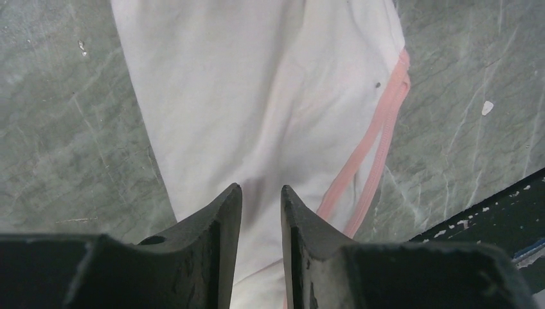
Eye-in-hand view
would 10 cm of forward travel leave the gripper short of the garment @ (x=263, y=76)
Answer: No.
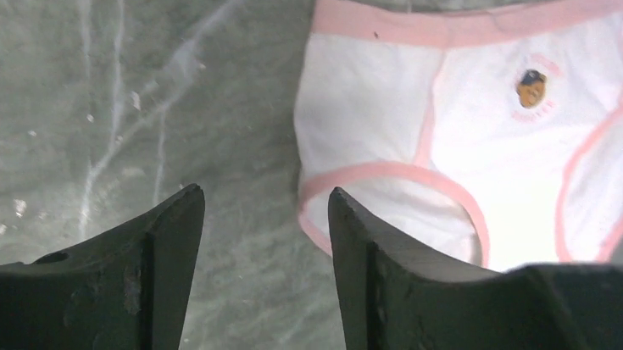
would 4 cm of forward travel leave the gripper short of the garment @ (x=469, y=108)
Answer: Yes.
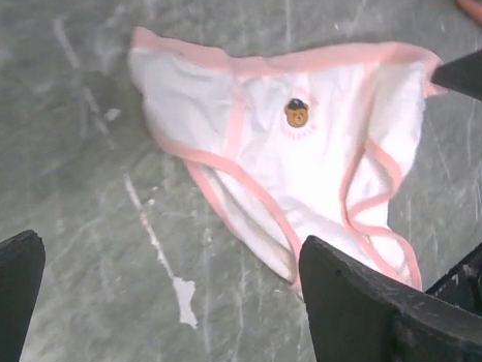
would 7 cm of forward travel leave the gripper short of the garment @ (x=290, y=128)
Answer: Yes.
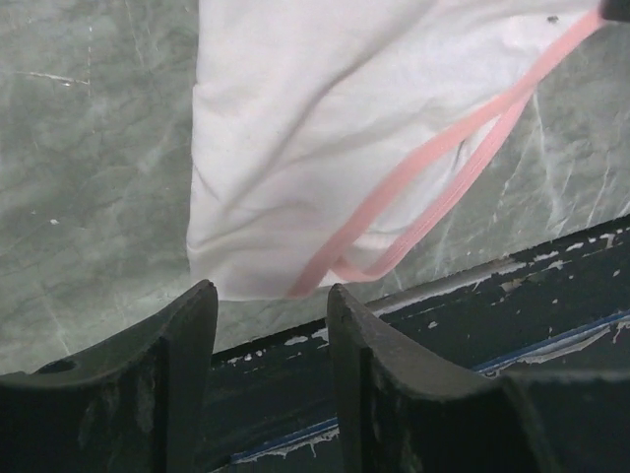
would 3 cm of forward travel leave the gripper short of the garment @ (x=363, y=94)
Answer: Yes.
